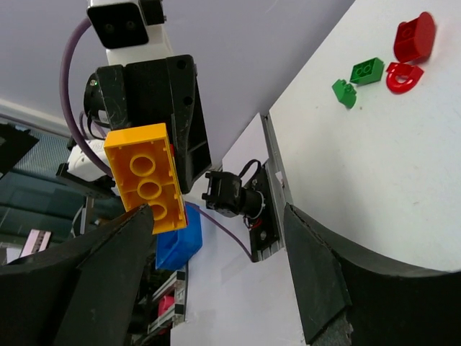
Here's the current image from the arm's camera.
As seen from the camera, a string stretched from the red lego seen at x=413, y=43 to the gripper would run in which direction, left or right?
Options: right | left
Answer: left
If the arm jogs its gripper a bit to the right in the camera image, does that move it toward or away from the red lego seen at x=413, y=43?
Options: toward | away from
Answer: toward
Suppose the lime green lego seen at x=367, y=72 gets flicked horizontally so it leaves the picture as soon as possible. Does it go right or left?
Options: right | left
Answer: right
